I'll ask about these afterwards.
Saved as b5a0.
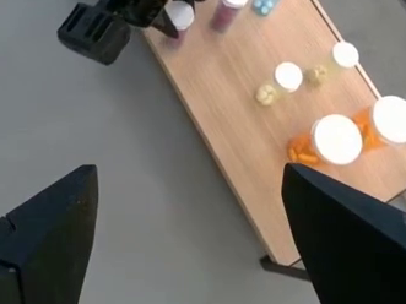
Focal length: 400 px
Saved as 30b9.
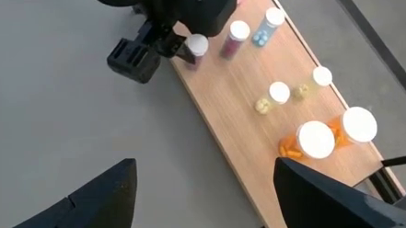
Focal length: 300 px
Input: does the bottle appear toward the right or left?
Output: right
